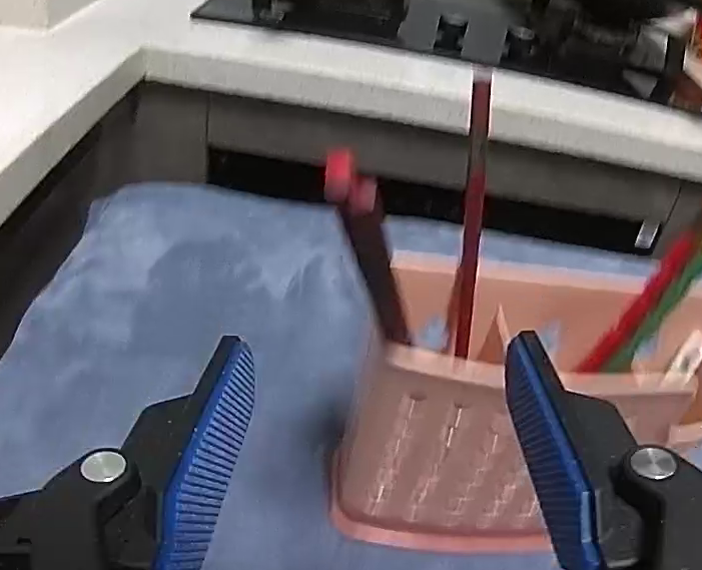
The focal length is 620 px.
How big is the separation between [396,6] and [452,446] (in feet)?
2.430

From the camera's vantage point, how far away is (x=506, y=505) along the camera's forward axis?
283mm

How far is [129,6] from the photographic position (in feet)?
2.344

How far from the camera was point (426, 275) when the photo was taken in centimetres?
26.6

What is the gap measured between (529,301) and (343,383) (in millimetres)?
154

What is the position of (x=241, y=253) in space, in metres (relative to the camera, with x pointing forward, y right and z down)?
(0.470, -0.084, -0.023)

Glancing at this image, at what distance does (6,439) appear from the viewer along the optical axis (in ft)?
1.030

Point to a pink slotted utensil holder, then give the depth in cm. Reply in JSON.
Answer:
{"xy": [456, 467], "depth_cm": 26.2}

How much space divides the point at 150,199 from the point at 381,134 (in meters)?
0.287

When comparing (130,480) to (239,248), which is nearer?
(130,480)

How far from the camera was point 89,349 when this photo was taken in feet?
1.232

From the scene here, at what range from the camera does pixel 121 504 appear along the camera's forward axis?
78 mm

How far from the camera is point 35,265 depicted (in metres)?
0.500

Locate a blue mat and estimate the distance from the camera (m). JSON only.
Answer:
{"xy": [175, 256], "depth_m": 0.453}

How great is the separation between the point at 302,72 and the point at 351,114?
0.242 feet

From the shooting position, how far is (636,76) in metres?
0.781

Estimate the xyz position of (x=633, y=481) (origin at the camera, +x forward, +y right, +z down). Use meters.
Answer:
(0.075, 0.038, 0.028)

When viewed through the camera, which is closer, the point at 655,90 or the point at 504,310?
the point at 504,310

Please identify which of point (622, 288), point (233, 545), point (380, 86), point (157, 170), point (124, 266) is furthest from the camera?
point (157, 170)
